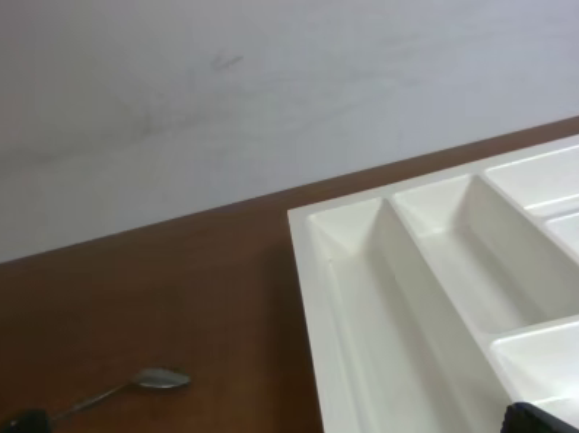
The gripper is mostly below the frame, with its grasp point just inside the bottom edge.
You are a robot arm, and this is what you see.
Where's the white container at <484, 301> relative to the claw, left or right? right
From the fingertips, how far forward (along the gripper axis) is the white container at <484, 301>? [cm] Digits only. 24
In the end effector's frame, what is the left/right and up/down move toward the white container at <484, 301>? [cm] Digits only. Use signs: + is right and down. (15, 11)
